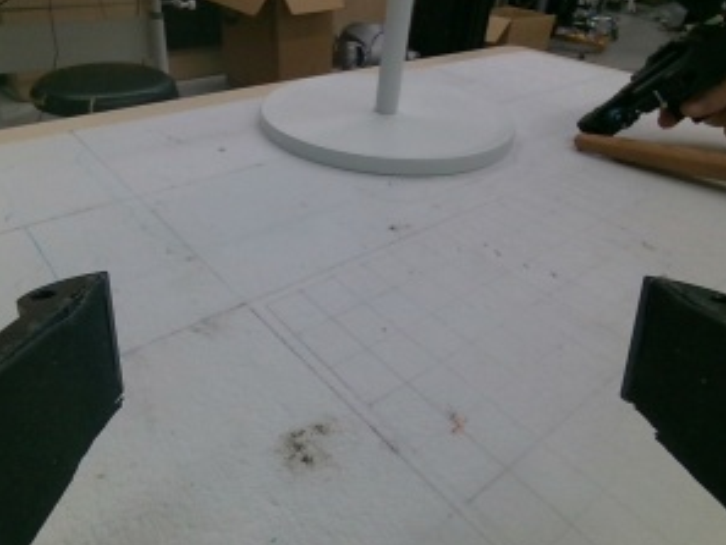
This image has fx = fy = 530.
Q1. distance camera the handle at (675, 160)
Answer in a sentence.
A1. Its depth is about 40.6 cm.

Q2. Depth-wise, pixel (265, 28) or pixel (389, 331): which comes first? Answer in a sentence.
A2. The closer one is pixel (389, 331).

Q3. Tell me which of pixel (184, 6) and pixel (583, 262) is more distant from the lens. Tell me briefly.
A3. Looks like pixel (184, 6).

